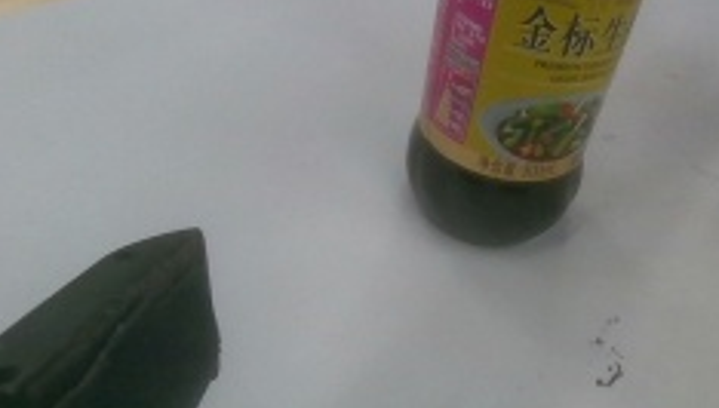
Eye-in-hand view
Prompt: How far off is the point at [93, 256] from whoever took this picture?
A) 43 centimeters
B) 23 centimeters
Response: B

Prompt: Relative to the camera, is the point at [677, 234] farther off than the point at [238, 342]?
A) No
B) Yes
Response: B

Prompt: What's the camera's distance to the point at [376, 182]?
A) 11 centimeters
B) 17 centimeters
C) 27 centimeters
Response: C

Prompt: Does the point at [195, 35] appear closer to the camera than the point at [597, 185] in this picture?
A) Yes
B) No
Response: B

